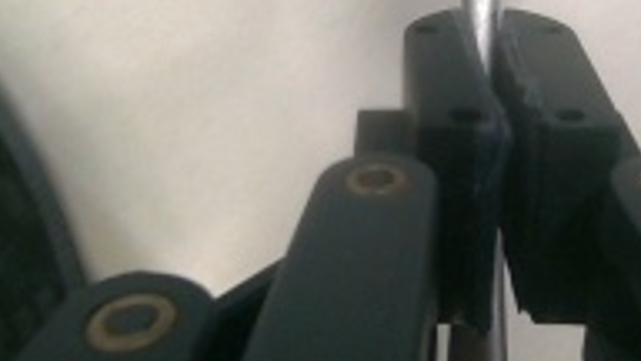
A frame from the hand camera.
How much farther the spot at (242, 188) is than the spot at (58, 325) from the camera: 7.2 cm.
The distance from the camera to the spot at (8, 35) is 13.9 cm.
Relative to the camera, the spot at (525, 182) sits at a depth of 8.4 cm.
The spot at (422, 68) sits 9.4 cm from the camera.
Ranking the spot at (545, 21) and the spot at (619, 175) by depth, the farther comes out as the spot at (545, 21).
